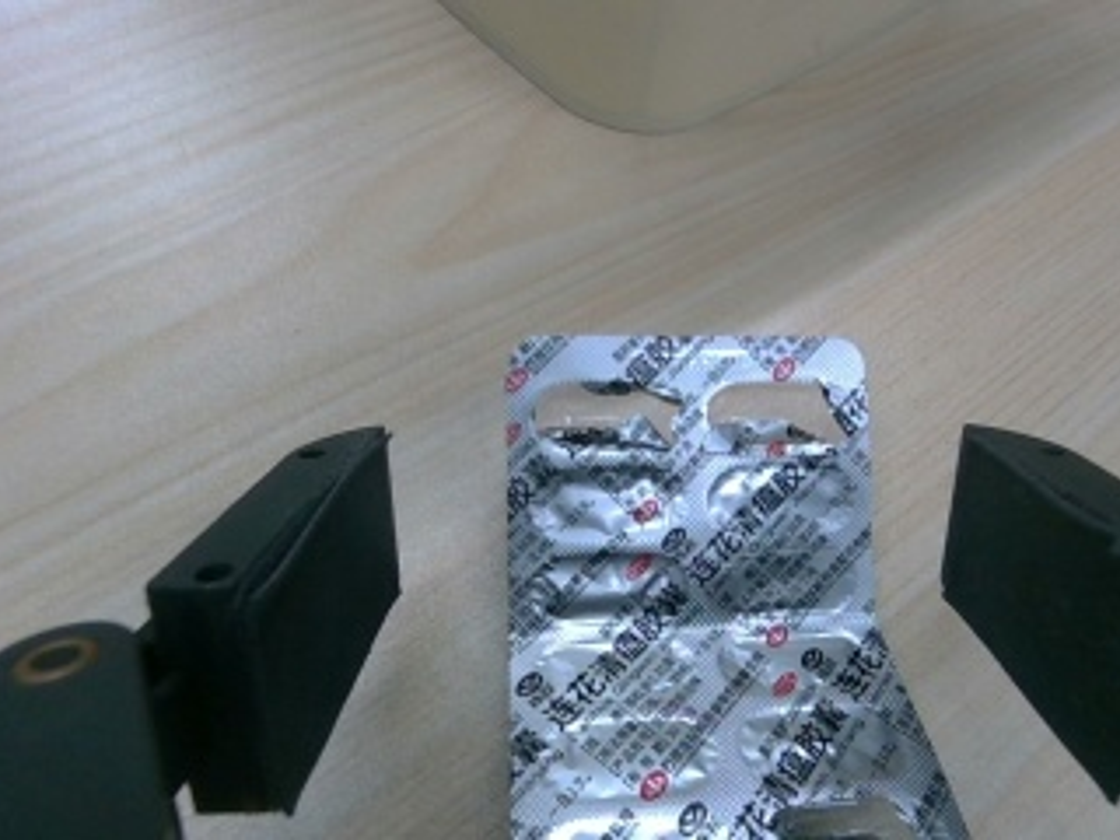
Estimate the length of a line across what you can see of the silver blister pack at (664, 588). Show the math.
True span ≈ 5.5 cm
Edges: (511, 591), (872, 586)
Apparent span = √((872 − 511)² + (591 − 586)²) = 361 px
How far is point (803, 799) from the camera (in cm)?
9.7
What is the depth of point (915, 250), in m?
0.168
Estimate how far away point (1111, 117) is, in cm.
19.9
